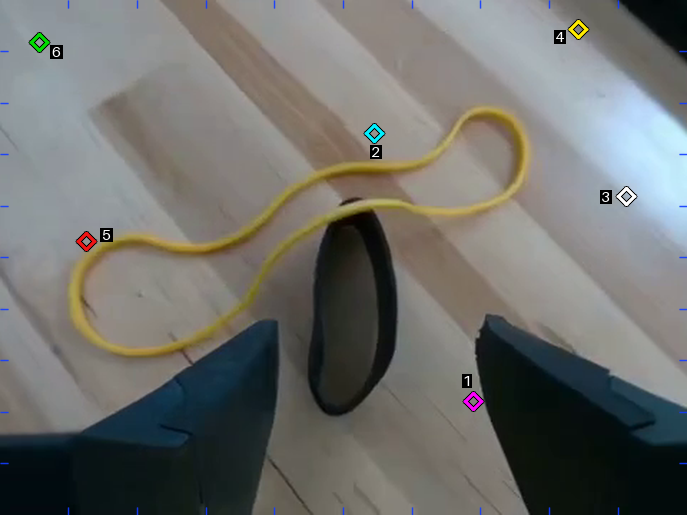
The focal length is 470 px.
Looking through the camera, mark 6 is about 14.8 cm away.
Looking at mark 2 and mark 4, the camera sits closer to mark 2.
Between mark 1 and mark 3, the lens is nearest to mark 1.
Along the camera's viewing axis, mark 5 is 13.1 cm out.
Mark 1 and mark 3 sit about 8.9 cm from each other.
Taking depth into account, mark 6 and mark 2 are 11.3 cm apart.
